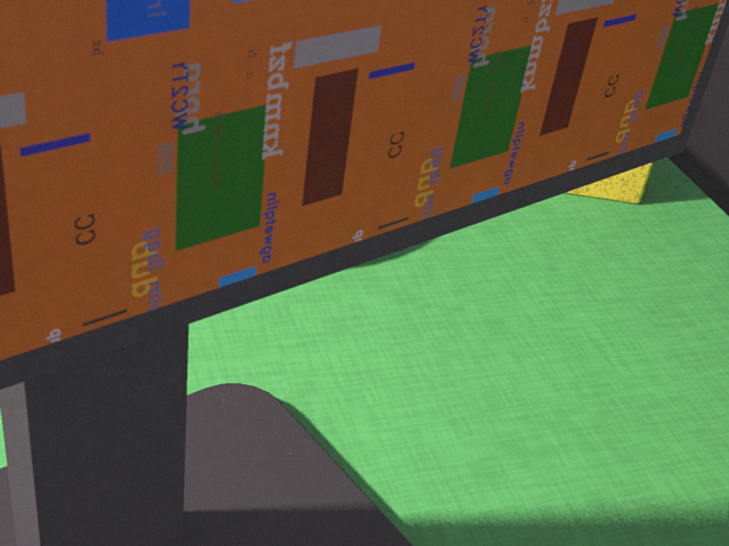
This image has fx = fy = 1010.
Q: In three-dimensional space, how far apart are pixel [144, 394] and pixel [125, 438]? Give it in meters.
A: 0.02
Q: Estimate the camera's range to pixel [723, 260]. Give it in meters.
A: 0.64
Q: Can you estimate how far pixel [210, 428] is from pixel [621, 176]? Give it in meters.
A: 0.35
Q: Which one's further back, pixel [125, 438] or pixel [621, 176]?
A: pixel [621, 176]
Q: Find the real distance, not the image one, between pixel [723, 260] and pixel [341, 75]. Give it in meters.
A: 0.42
